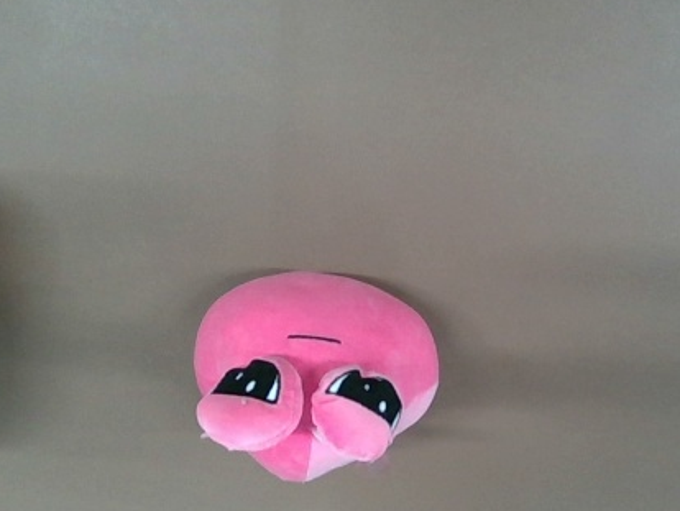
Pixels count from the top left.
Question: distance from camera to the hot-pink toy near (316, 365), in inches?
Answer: 15.8

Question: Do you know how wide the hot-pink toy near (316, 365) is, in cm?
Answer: 17.7

